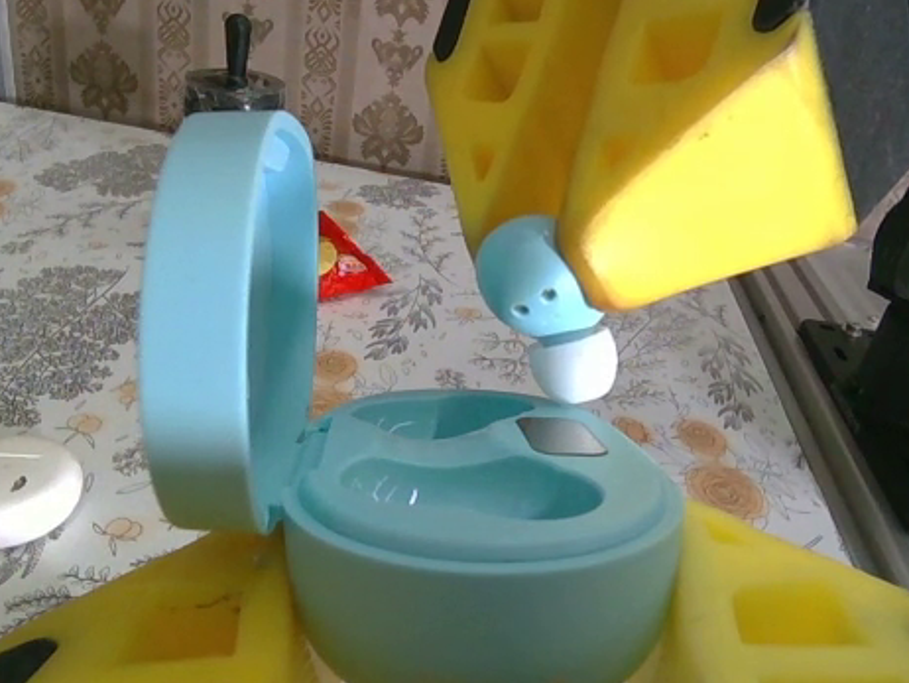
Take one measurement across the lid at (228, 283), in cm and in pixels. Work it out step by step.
Actual size ~ 3.5 cm
Endpoints: (221, 527), (234, 113)
Size in pixels = sqrt((234 - 221)**2 + (527 - 113)**2) = 414 px
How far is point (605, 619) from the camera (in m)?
0.06
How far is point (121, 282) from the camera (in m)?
0.46
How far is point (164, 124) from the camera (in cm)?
75.4
